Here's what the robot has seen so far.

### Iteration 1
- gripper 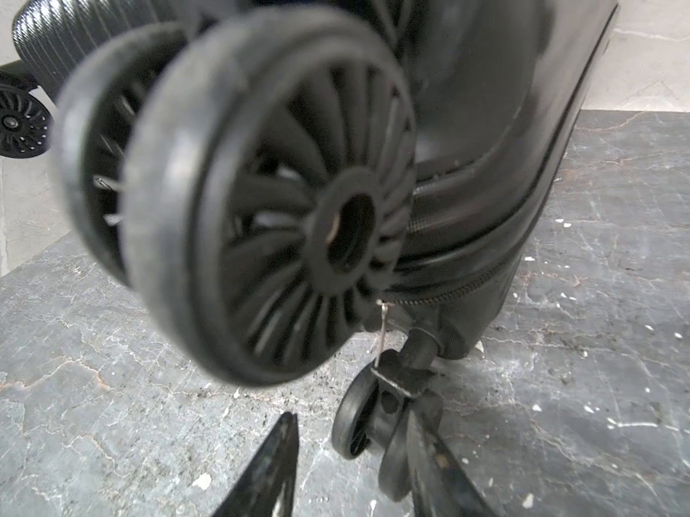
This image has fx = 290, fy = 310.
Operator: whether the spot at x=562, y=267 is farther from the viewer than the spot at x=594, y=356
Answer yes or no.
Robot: Yes
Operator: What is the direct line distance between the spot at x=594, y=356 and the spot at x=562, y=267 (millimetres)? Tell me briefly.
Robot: About 69 millimetres apart.

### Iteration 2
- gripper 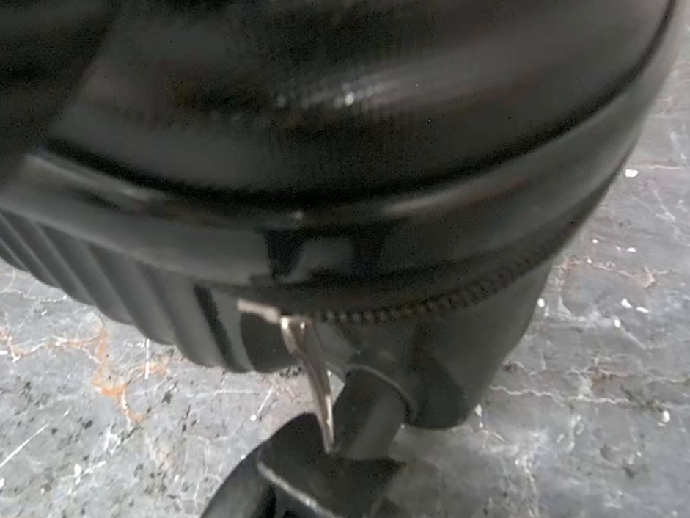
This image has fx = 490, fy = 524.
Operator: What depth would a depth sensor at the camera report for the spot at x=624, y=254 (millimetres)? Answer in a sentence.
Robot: It's 208 millimetres away.
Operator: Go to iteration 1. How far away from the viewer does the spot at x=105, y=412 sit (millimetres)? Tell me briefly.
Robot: Depth: 240 millimetres.
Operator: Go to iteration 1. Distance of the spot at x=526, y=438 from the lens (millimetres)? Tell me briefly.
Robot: About 157 millimetres.
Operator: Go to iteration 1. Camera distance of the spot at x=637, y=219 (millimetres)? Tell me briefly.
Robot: 229 millimetres or so.
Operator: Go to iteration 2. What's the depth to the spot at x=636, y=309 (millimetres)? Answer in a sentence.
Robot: The camera is 192 millimetres from the spot at x=636, y=309.
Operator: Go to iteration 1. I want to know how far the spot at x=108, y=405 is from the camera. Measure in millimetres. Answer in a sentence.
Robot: It's 243 millimetres away.
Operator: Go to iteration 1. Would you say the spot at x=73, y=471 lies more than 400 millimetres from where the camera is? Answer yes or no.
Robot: No
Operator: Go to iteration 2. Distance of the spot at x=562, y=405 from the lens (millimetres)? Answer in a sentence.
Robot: The camera is 170 millimetres from the spot at x=562, y=405.
